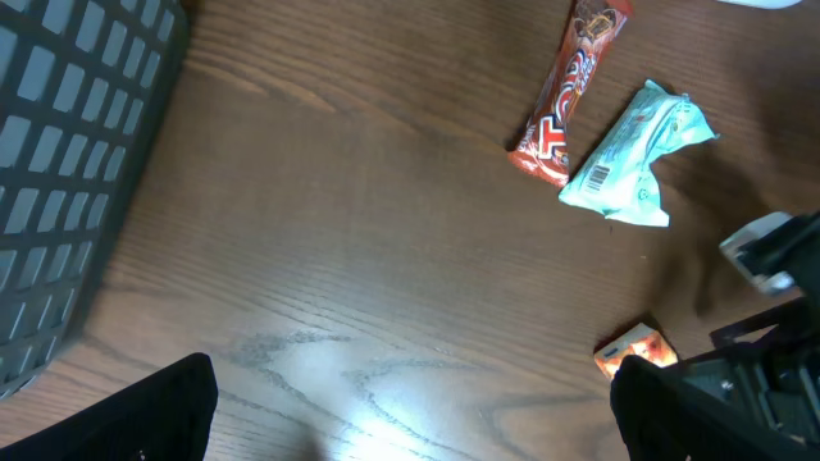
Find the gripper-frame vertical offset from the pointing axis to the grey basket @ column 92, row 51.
up: 6 centimetres
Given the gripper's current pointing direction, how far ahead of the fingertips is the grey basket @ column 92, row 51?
19 centimetres
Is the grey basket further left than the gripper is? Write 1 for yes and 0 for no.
1
